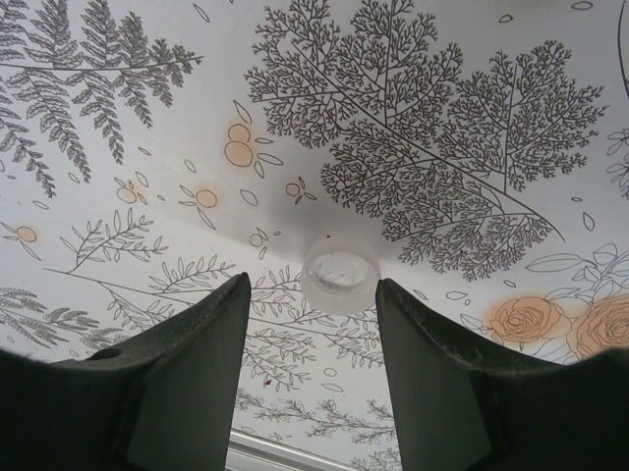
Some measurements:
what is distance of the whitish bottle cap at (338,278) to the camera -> Around 16.9 centimetres.
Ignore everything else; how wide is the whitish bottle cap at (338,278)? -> 3.4 centimetres
